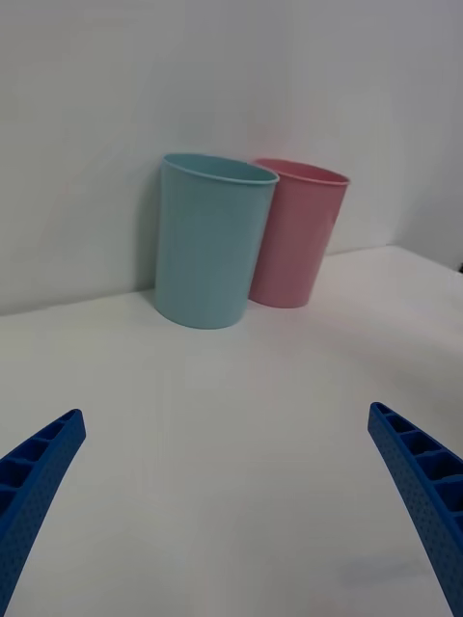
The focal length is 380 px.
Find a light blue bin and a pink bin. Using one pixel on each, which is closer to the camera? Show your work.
Light blue bin: pixel (211, 229), depth ≈ 49.9 cm
Pink bin: pixel (304, 210), depth ≈ 58.7 cm
Depths: 49.9 < 58.7
Closer: light blue bin
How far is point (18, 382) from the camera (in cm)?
42.1
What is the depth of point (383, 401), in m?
0.497
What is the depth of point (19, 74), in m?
0.412
